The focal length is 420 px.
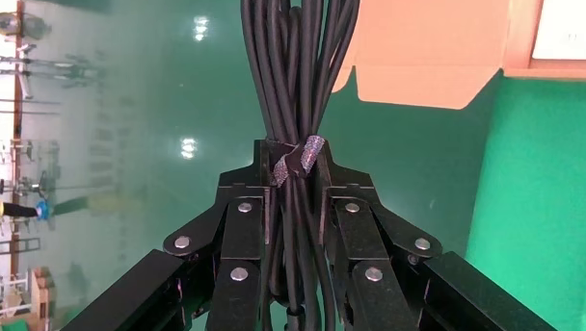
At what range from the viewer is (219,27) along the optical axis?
2.696ft

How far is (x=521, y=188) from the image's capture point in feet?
1.430

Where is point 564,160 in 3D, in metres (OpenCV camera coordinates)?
(0.254, -0.005, 0.407)

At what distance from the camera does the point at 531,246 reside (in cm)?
43.4

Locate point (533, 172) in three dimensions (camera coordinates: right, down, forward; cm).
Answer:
(23.7, 0.7, 42.7)

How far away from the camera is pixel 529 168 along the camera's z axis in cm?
42.9

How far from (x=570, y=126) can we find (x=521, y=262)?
14.3 cm

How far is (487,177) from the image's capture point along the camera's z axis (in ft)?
1.509

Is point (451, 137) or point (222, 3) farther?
point (222, 3)

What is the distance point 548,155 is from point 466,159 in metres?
0.080

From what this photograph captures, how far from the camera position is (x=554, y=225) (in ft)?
1.370

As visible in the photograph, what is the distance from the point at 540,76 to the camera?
390 millimetres

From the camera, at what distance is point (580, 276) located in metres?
0.406

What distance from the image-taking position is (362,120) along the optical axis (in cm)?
57.3

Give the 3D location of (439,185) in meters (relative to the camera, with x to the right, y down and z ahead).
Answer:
(0.169, 0.023, 0.500)

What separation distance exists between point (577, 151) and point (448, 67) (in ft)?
0.459

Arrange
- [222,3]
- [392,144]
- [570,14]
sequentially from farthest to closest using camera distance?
[222,3] → [392,144] → [570,14]

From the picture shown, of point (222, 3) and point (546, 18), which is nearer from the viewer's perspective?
point (546, 18)

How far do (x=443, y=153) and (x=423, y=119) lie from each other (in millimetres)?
47

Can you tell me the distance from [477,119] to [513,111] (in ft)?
0.120

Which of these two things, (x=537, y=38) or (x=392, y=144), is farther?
(x=392, y=144)

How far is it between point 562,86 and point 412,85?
0.139m

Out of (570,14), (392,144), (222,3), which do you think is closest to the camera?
(570,14)
